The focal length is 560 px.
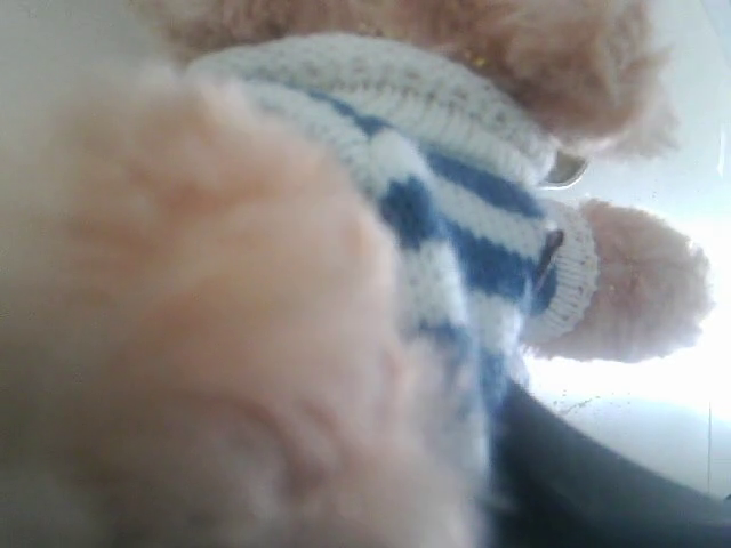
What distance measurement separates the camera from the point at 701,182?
839mm

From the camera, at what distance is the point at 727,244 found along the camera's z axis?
2.928 ft

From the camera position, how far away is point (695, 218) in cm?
78.7

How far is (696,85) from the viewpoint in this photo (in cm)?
80.7

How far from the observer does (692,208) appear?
78.5cm

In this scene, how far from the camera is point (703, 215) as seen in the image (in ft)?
2.687
